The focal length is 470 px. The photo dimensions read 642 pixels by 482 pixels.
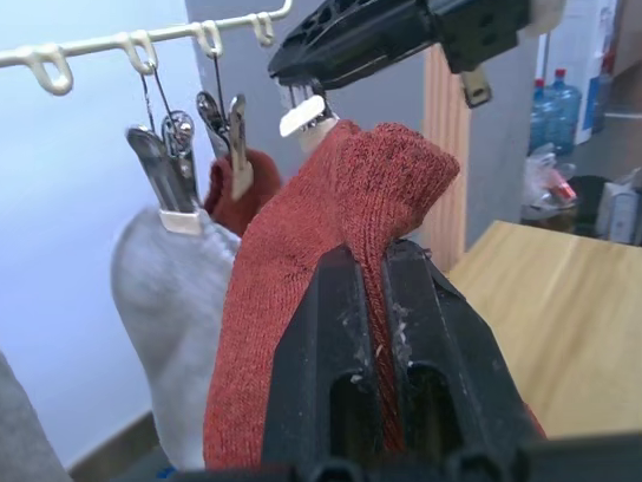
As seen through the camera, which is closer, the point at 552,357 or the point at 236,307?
the point at 236,307

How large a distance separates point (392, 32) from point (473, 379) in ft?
0.553

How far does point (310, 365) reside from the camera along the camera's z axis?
66 millimetres

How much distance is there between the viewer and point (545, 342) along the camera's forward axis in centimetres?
36.4

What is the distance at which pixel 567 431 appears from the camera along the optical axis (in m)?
0.292

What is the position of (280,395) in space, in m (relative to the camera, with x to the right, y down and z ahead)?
(-0.006, 0.021, 0.065)

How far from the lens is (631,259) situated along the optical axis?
45.7cm

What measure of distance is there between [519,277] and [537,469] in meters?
0.431

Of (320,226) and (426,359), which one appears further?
(320,226)

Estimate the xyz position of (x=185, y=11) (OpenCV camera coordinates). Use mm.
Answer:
(-275, -468, 955)

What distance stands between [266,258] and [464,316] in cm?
6.6

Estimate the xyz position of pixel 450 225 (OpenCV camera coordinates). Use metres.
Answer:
(0.123, -0.015, 0.442)

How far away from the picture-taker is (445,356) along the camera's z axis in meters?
0.064

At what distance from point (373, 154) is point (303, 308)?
0.143 feet

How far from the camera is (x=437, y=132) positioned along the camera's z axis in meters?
0.417

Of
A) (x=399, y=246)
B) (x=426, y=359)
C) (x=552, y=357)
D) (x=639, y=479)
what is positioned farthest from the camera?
(x=552, y=357)

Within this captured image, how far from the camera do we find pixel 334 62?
0.205 m

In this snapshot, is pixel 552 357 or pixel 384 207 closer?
pixel 384 207

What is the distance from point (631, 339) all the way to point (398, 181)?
1.168 ft

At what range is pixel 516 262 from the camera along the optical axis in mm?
464

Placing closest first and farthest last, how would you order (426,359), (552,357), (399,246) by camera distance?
(426,359), (399,246), (552,357)

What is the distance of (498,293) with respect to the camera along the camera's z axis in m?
0.420

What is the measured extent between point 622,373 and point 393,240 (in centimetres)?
32.4
